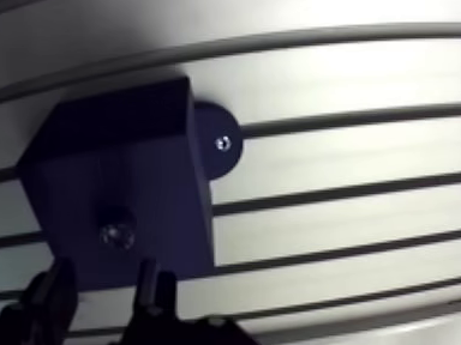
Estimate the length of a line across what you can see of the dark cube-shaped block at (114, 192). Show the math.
True span: about 9.7 cm
Opposite edges: (97, 96), (132, 284)
Apparent span = sqrt((132 - 97)^2 + (284 - 96)^2) = 191 px
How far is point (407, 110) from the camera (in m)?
0.246
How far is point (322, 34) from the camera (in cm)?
22.0
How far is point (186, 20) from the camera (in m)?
0.211
